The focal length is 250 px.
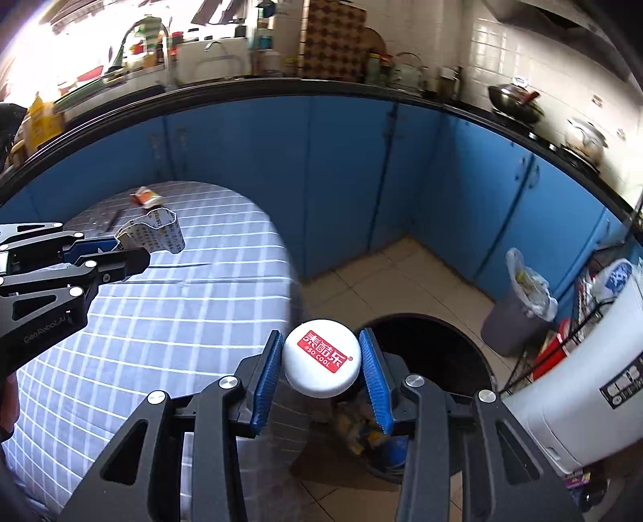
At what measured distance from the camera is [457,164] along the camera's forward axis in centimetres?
92.7

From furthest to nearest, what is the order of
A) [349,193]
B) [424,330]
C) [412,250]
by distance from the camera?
[412,250] > [349,193] > [424,330]

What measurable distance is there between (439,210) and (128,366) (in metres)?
1.298

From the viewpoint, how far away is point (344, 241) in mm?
1030

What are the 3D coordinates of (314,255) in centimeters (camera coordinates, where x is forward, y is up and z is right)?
(97.6, 6.5, -2.6)

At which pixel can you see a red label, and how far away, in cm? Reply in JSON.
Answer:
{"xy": [322, 359], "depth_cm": 11.2}

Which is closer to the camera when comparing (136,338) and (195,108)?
(136,338)

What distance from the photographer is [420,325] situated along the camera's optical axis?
31.8 centimetres

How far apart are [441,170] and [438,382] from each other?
1.018m

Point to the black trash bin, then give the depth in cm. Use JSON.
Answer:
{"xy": [454, 341], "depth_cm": 30.3}

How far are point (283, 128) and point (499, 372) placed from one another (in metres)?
1.169

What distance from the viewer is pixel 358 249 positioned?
1137mm

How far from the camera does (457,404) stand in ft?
0.218

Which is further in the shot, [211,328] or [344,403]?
[344,403]

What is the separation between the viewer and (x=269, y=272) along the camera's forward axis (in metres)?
0.256

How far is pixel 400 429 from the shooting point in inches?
2.44

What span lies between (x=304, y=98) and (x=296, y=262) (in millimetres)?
582

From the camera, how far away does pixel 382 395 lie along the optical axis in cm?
7.3

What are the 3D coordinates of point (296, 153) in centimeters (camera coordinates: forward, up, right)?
(63.4, 33.5, -7.0)
